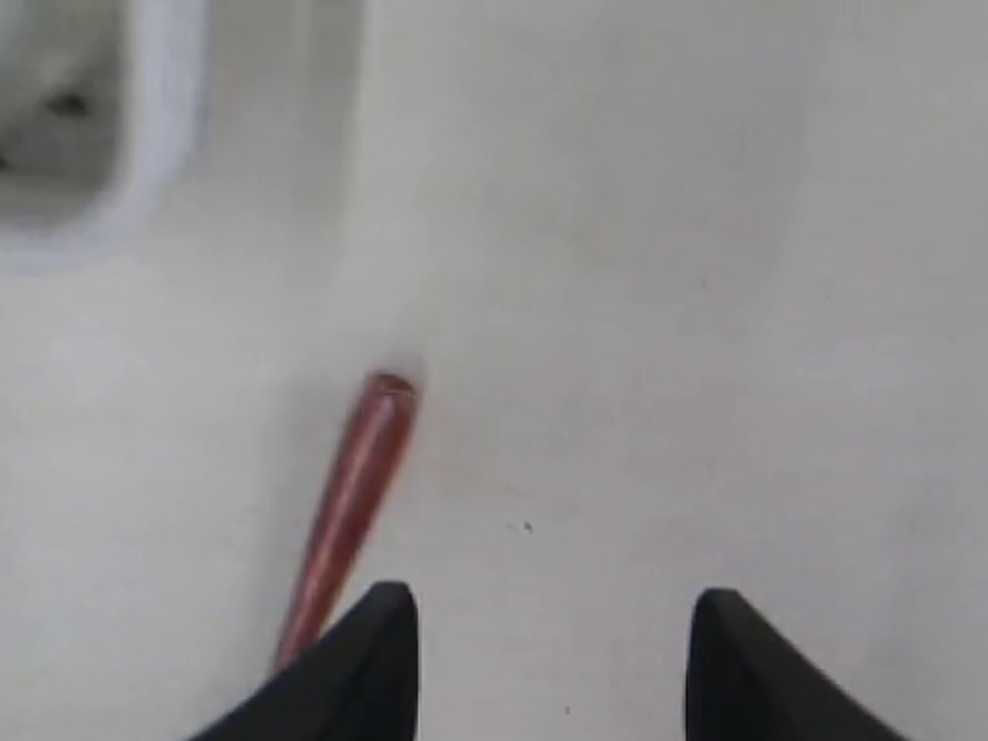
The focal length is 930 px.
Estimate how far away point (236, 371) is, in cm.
21.8
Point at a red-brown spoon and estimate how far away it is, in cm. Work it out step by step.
Location: (369, 451)
Edges: (318, 515), (365, 534)
Apparent size = sqrt((365 - 318)^2 + (534 - 515)^2) = 51 px
Physical size ≈ 1.3 cm
Depth = focal length * physical size / apparent size = 930 * 1.3 / 51 = 23.7 cm
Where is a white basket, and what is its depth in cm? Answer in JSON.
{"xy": [73, 181], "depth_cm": 19.6}
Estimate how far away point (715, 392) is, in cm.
24.3
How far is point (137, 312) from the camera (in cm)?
21.0
